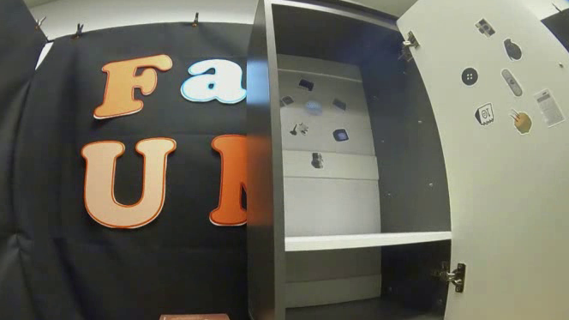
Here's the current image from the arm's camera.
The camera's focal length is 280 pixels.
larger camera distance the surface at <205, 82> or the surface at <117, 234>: the surface at <205, 82>
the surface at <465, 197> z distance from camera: 423 mm
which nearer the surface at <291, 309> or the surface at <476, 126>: the surface at <476, 126>
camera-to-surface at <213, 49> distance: 959 mm
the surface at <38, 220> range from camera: 582 mm
